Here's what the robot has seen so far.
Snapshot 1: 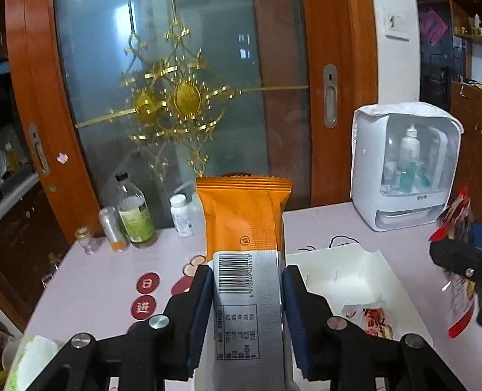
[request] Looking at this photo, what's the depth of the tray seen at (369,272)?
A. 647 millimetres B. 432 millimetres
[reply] B
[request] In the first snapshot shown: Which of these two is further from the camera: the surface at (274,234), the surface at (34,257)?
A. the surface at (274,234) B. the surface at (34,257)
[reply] B
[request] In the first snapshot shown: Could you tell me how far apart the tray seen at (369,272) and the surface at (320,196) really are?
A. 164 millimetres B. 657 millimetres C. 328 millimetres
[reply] C
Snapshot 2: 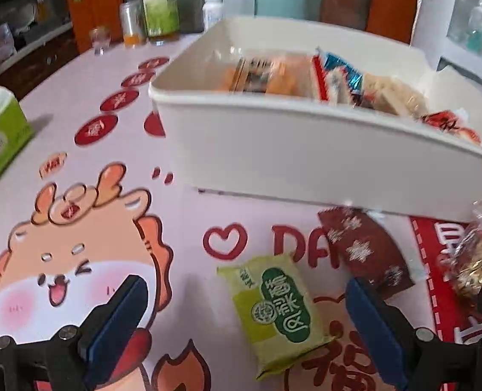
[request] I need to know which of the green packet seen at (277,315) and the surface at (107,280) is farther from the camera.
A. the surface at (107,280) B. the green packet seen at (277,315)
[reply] A
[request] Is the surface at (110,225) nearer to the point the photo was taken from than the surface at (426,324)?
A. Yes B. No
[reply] B
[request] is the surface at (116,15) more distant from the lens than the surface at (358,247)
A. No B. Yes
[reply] B
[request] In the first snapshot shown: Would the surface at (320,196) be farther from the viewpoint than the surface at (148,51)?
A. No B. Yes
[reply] B
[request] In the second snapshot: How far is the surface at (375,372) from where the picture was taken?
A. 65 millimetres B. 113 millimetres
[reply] B
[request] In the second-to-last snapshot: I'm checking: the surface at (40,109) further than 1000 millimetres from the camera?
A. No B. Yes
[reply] A
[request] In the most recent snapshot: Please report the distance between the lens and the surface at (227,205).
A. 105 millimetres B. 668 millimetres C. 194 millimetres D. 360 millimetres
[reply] C
